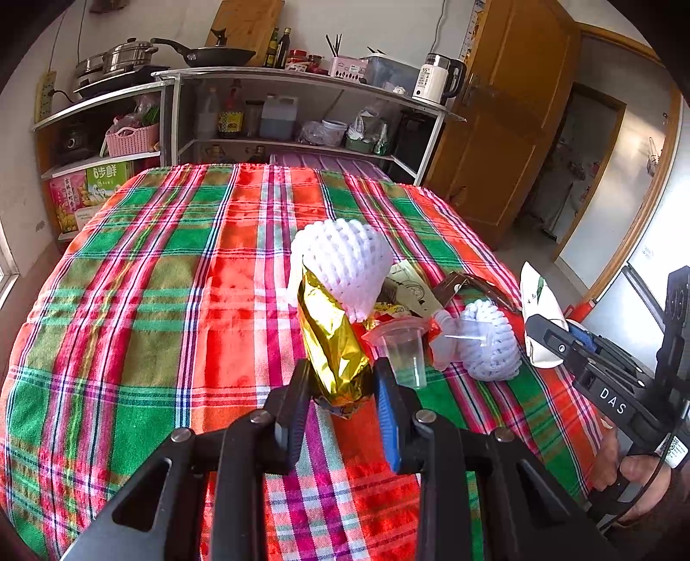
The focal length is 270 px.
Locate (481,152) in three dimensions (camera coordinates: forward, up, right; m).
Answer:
(1.062, 0.730, 0.707)

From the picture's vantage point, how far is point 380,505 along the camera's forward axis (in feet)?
0.353

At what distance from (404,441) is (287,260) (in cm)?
19.4

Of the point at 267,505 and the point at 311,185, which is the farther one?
the point at 311,185

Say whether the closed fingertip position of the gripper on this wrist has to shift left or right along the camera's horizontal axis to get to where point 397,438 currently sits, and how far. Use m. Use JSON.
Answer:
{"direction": "right", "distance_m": 0.017}

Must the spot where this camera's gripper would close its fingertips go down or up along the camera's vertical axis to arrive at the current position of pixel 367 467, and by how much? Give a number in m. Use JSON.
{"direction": "down", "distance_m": 0.058}

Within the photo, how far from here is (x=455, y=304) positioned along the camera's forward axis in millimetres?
246

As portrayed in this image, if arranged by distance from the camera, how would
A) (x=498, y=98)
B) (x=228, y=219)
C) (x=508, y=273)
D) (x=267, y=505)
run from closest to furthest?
(x=267, y=505)
(x=228, y=219)
(x=508, y=273)
(x=498, y=98)

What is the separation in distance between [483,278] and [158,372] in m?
0.341

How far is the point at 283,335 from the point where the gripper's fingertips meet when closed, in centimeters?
6.1

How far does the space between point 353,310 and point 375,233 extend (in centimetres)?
5.2

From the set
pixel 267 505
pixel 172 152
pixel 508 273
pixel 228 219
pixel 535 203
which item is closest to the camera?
pixel 267 505

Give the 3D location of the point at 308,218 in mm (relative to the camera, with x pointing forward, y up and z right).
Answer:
(296, 90, -38)

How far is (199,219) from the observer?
254mm

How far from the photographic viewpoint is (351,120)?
1141 millimetres

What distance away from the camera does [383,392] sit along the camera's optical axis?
0.092 metres

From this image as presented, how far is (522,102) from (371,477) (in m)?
1.599

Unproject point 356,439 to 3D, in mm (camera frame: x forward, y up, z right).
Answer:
(136, -81, 9)

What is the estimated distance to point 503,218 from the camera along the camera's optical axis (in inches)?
55.51

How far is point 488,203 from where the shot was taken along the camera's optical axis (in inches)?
51.38

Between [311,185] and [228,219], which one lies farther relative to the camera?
[311,185]

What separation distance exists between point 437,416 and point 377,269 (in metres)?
0.108

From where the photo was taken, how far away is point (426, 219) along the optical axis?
0.382m

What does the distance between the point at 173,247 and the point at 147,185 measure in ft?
0.617

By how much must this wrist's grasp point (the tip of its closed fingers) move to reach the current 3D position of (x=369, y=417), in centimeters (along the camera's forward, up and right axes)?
(1.7, -3.8, 1.7)

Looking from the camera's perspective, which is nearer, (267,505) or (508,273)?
(267,505)

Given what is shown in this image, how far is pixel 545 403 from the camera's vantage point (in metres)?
0.178
